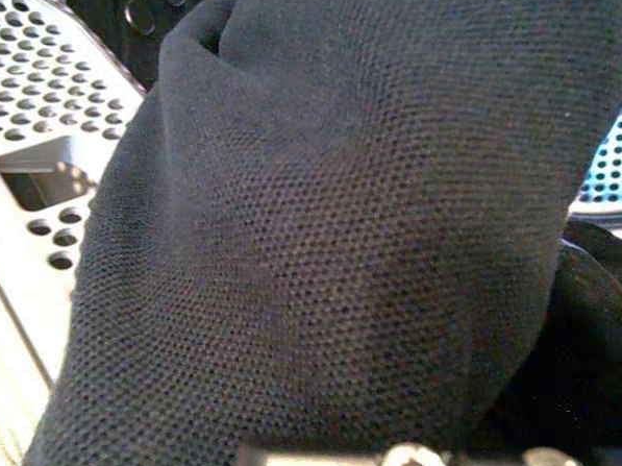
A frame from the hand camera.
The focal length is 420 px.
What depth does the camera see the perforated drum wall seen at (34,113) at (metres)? That's 0.118 m.
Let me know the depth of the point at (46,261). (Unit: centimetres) Roughly 9.5 cm.
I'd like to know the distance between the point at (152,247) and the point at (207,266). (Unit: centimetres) roughly 1.2 cm
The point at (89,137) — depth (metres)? It's about 0.110 m away.
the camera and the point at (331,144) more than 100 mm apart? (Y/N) N
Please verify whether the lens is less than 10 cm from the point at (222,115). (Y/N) Y
